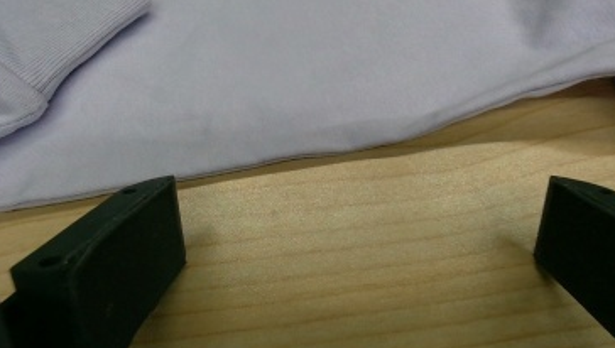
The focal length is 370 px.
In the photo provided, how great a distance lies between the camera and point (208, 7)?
133mm

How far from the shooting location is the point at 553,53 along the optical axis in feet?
0.378

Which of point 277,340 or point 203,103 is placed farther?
point 203,103

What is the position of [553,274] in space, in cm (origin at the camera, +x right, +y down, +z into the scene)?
(5.8, 2.4, 8.3)

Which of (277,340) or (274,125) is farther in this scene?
(274,125)

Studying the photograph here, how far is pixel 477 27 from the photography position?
127 mm

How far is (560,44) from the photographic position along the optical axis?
115 mm

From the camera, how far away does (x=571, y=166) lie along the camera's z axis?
0.104m

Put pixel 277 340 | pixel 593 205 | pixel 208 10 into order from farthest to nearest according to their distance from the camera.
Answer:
pixel 208 10 → pixel 277 340 → pixel 593 205

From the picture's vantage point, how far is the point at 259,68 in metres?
0.120

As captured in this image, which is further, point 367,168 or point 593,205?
point 367,168

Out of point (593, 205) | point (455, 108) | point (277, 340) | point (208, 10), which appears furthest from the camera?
point (208, 10)

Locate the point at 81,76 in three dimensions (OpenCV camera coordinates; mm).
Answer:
(-72, -31, 119)

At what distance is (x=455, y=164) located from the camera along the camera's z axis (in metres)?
0.105

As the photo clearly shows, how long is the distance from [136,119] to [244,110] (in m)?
0.033

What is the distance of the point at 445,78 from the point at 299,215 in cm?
6.5

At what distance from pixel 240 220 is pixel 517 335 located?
0.244ft

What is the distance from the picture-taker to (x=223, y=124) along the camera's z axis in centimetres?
11.0

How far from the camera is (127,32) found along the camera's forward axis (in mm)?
127

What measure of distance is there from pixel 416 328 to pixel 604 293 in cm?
3.9

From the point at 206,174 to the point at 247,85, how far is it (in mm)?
33

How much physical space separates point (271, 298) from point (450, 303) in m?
0.044

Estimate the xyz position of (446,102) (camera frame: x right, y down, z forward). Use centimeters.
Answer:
(4.4, -2.3, 11.3)
